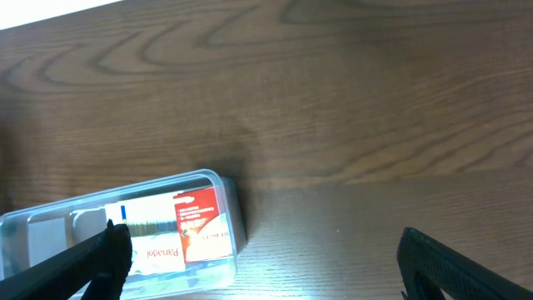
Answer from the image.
my fingertips and the container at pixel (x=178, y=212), less than 160 millimeters apart? Reply YES or NO.
Answer:
NO.
